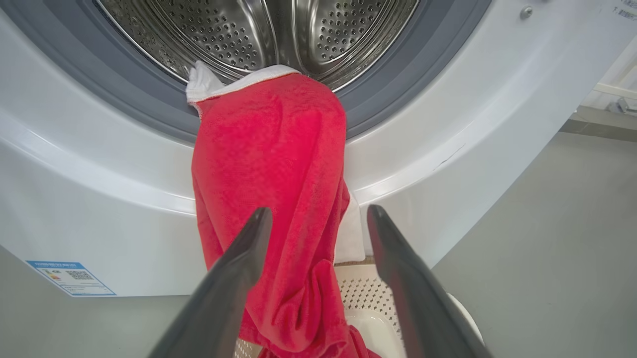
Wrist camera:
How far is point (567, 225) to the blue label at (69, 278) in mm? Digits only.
1188
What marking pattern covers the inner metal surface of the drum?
The metal is dotted with many small round holes.
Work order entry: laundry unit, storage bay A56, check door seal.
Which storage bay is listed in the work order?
The work order lists storage bay A56.
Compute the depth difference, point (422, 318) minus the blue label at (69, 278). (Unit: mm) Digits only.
-269
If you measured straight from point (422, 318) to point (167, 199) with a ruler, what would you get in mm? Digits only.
269
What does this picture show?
A red cloth with a white edge hangs out of the open drum of a white front-loading washing machine, above a pale basket, with two dark gripper fingers in the foreground.
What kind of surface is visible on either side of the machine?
It is a plain grey floor.
